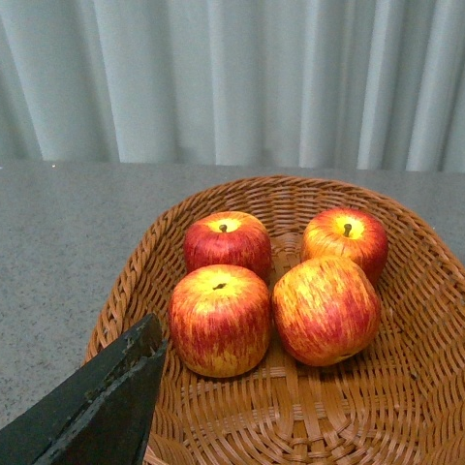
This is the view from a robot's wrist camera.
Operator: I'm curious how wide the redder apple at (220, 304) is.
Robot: The redder apple at (220, 304): about 6.2 cm.
